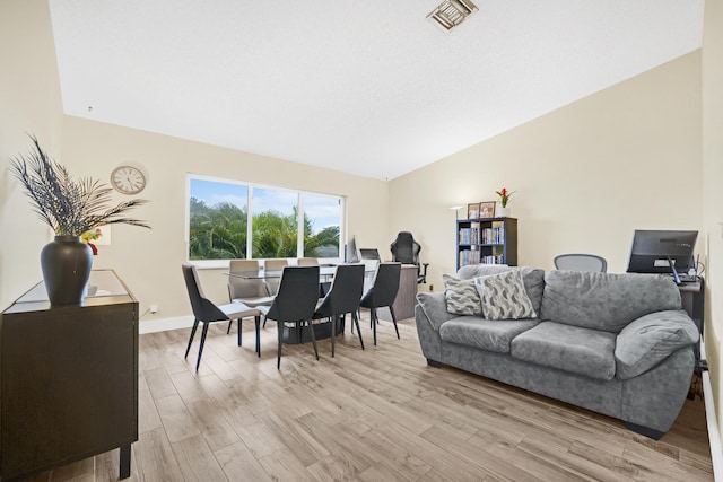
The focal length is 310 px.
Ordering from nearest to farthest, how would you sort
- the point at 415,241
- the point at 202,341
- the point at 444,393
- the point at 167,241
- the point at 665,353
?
the point at 665,353 < the point at 444,393 < the point at 202,341 < the point at 167,241 < the point at 415,241

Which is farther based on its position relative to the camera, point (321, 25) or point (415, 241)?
point (415, 241)

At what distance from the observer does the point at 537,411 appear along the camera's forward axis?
6.81ft

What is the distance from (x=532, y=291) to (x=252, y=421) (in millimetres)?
2501

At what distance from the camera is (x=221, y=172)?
177 inches

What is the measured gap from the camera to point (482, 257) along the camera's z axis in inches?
196

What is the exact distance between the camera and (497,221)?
4.80 m

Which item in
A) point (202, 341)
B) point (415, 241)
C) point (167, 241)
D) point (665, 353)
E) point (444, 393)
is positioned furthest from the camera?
point (415, 241)

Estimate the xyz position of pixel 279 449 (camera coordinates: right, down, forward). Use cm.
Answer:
(-44, 113, 169)

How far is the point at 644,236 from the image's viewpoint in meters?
2.58

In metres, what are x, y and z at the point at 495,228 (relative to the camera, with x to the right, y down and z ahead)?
(2.05, -0.19, 4.79)

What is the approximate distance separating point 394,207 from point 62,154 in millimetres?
5164

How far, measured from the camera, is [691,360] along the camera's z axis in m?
1.69

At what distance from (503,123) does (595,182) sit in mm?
1504

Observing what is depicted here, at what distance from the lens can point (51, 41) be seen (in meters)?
2.32

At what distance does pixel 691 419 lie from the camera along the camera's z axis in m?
2.00

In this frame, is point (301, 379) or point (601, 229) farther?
point (601, 229)

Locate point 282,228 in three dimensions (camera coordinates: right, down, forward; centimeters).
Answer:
(-133, -21, 530)

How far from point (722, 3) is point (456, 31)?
1700 mm

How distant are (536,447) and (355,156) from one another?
4584mm

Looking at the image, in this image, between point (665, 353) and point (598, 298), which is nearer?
point (665, 353)

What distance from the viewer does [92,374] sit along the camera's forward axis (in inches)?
54.9

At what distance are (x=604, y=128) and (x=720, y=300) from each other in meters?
3.31
